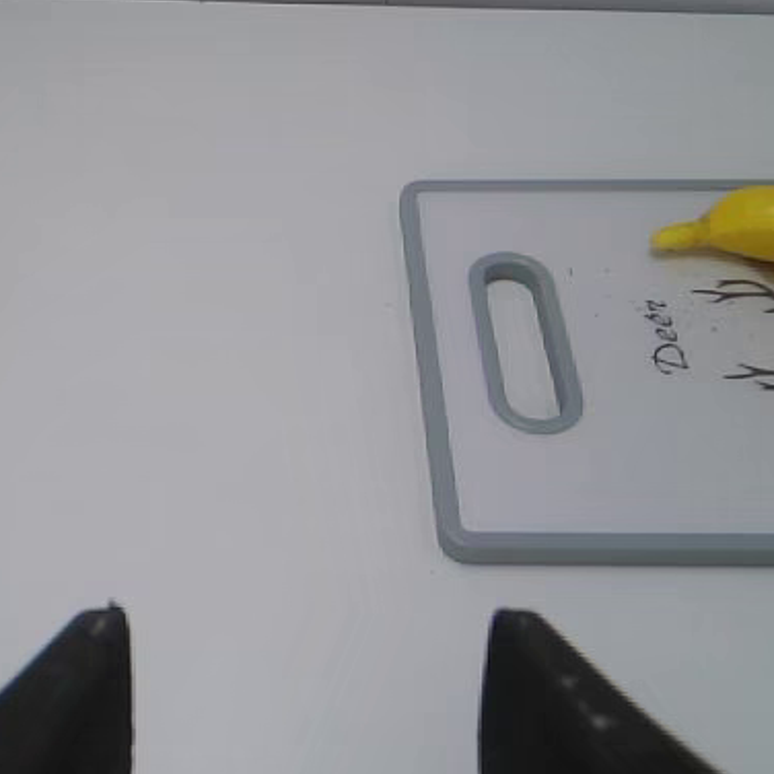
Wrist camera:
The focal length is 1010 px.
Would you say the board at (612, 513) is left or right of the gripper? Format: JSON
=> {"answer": "right"}
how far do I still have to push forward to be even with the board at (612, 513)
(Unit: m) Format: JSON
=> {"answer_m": 0.263}
